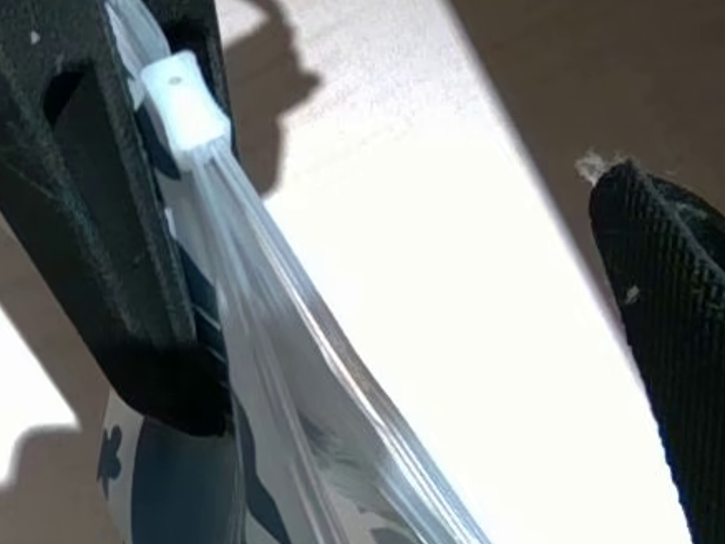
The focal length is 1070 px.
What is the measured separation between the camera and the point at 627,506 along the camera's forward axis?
299mm

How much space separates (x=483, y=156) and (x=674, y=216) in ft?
0.687

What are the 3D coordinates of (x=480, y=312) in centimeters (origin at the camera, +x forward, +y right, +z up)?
(30.6, 2.9, -1.0)

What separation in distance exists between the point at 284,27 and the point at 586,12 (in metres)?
0.090

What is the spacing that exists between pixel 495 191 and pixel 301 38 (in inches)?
2.77

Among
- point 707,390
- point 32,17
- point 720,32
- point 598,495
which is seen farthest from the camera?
point 720,32

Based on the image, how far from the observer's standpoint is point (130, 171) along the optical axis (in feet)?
0.439

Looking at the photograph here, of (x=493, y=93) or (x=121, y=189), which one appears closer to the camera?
(x=121, y=189)

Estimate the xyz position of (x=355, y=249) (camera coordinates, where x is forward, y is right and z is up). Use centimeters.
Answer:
(30.4, -0.3, 0.7)

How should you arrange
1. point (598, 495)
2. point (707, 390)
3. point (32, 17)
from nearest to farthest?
point (707, 390), point (32, 17), point (598, 495)

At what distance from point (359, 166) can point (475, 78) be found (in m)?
0.045

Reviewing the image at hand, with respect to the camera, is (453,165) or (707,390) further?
(453,165)

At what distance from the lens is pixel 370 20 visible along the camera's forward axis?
1.061 feet

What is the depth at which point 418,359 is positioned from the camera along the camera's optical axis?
0.299m

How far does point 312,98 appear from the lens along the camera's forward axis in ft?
1.027

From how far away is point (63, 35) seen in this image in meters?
0.131

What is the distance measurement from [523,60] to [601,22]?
1.07 inches

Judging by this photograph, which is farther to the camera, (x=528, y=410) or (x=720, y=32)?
(x=720, y=32)

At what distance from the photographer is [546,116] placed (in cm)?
32.6

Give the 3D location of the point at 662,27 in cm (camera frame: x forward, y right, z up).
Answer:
(34.1, 8.5, 7.3)

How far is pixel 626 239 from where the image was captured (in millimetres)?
117

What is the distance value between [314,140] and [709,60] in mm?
118

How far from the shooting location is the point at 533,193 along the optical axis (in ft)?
1.043
